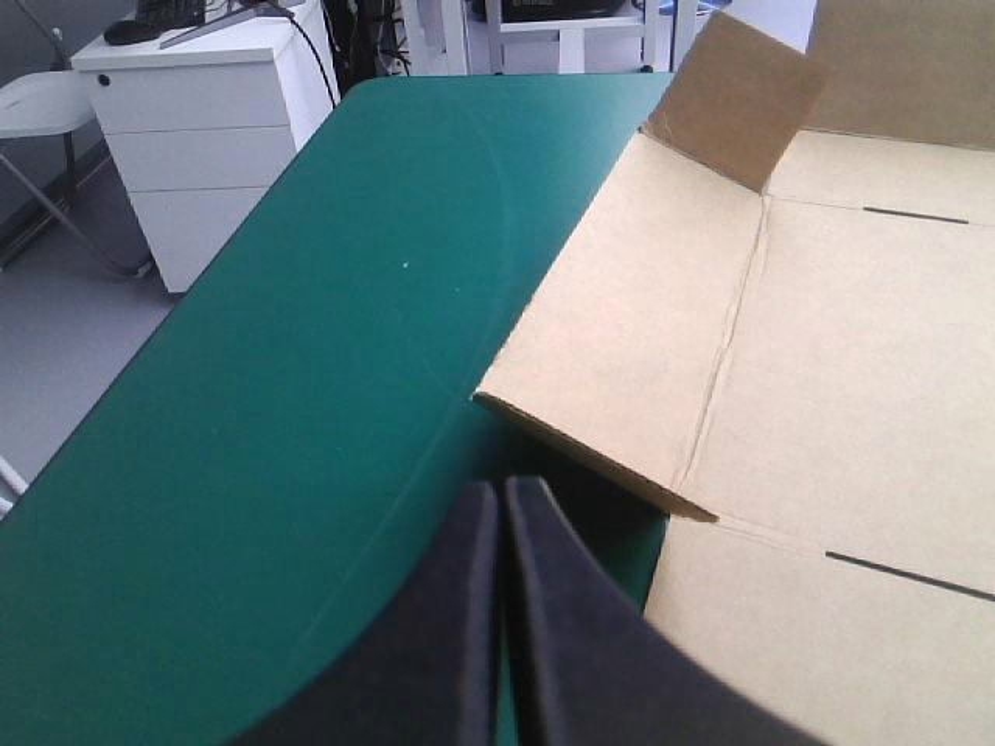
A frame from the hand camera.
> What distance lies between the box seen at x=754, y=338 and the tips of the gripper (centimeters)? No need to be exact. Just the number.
32
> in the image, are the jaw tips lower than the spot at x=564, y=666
no
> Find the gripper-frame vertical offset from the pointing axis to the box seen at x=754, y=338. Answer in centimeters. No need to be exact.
down 7
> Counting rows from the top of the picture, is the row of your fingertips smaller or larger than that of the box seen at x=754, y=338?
larger
